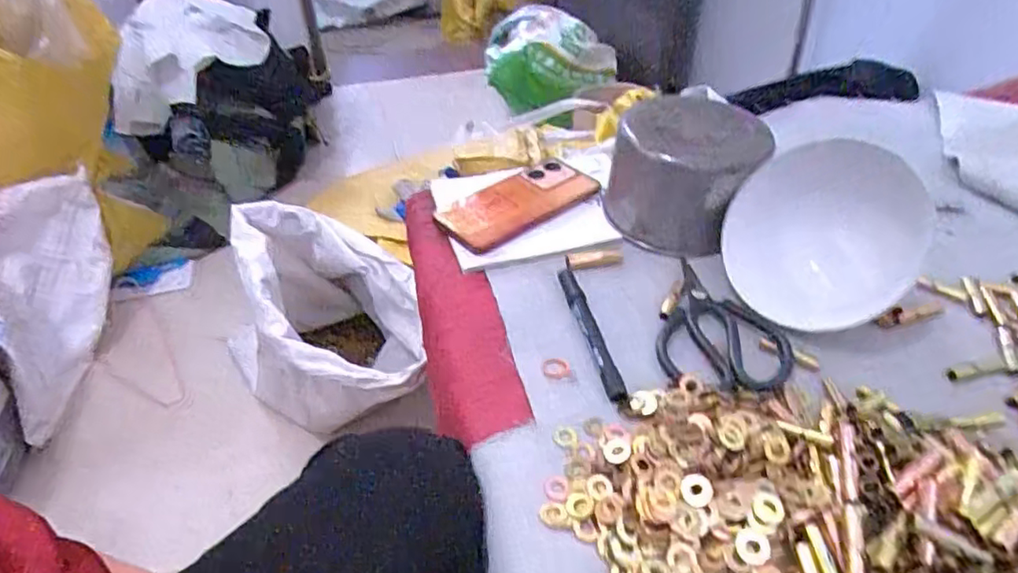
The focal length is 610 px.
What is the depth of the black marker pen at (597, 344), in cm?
48.3
